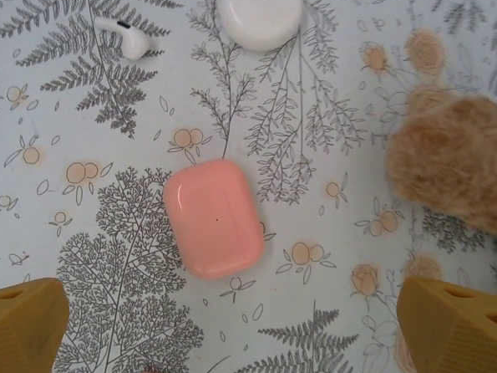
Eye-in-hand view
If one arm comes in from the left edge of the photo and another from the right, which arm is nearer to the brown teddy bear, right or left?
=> right
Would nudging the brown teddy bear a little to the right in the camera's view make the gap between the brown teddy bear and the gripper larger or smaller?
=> larger
